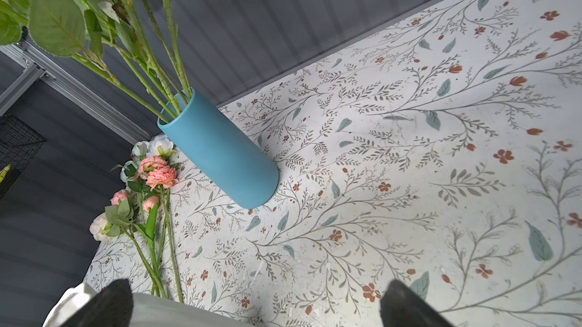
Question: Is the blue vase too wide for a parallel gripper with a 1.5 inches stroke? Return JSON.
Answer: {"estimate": true}

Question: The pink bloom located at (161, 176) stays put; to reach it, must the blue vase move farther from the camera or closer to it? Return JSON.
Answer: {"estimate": "farther"}

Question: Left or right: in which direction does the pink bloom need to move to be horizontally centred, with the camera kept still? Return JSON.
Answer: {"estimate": "right"}

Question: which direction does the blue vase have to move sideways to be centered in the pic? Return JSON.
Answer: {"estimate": "right"}

